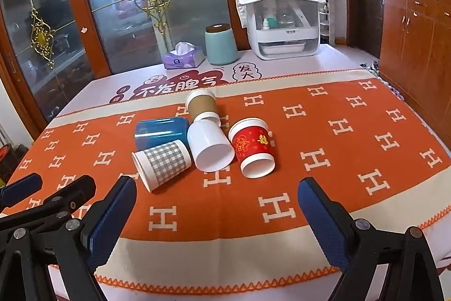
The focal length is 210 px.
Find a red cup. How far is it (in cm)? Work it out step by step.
Location: (252, 147)
Opposite edges: (244, 118), (261, 177)
Apparent size = √((261 − 244)² + (177 − 118)²) = 61 px
Actual size ≈ 10.0 cm
Distance = focal length × actual size ÷ apparent size = 210 × 10.0 ÷ 61 = 34.4 cm
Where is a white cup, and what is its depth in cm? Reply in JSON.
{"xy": [210, 147], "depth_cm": 33.7}
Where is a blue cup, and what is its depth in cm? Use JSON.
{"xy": [161, 131], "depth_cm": 39.5}
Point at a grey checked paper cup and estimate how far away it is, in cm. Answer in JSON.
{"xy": [164, 164], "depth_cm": 33.0}
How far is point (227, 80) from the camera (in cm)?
65.5
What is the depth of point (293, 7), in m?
0.627
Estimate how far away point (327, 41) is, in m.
2.982
